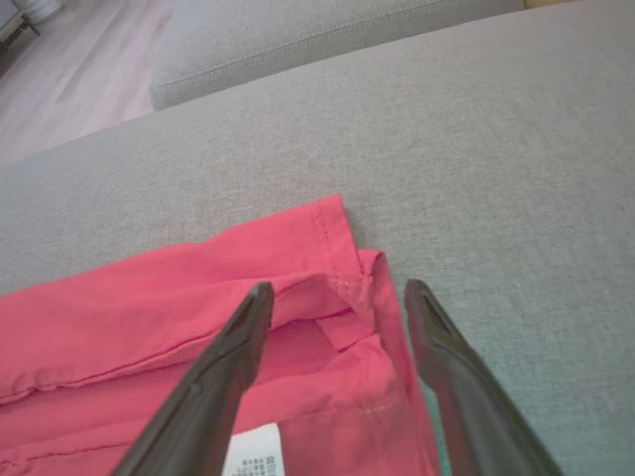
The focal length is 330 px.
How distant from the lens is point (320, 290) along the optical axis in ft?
0.49

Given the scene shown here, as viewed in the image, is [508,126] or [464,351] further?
[508,126]

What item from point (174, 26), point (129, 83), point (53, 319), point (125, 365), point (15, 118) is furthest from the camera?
point (15, 118)

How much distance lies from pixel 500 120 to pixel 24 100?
2.23m

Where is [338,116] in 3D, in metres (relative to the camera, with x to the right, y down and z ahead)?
(0.016, -0.090, 0.251)

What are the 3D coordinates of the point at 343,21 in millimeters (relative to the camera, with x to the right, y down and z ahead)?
(34, -275, 432)

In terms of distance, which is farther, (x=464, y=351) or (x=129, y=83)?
(x=129, y=83)

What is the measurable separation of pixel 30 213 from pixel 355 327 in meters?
0.32

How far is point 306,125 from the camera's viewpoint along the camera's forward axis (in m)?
0.25

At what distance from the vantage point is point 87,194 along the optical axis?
28.6 centimetres

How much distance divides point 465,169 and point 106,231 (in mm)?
250

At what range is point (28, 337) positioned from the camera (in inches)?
7.62

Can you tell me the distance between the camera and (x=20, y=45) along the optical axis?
2.36m

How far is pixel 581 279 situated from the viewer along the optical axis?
0.462ft

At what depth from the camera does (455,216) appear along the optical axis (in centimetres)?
17.5

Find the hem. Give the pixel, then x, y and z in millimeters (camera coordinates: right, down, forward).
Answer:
[366, 277], at (23, 19, 152)

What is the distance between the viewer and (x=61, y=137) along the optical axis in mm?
1287

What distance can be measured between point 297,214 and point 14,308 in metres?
0.19
